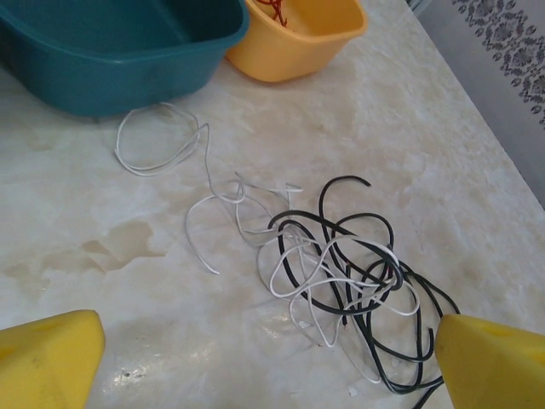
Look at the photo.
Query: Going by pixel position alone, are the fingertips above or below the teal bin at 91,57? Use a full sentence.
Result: The fingertips appear below the teal bin at 91,57 in the photo.
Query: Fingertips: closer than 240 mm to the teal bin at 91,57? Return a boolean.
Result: True
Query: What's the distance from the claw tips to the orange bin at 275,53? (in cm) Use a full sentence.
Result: Measured from the fingertips, the orange bin at 275,53 is 24.8 cm away.
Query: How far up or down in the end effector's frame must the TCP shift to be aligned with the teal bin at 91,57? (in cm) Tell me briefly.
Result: Move 6.6 cm up.
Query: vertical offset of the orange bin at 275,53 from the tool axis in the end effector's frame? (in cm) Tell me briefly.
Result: Shift 6.5 cm up.
